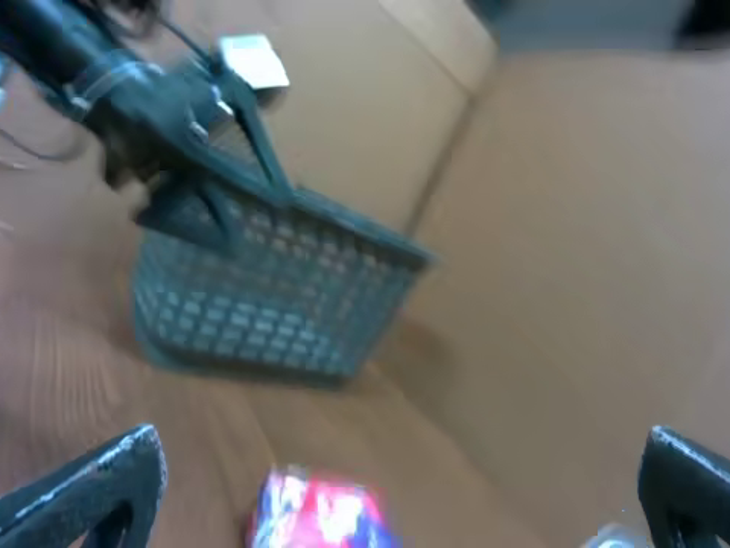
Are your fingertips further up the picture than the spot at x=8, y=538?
yep
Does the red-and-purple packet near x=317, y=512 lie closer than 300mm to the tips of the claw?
nope
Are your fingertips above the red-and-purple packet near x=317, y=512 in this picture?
yep
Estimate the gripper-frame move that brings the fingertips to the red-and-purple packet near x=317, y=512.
73mm to the left, 297mm down, 231mm forward
